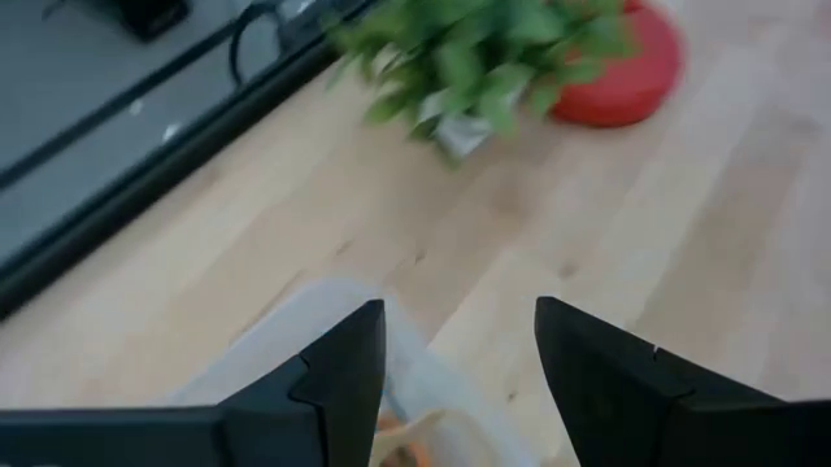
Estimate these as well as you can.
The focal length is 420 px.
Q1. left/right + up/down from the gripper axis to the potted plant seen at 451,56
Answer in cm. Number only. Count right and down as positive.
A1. 0.5, -6.9

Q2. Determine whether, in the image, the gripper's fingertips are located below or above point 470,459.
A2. above

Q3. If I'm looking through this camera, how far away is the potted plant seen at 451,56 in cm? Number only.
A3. 20.4

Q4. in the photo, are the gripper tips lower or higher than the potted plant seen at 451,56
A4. lower

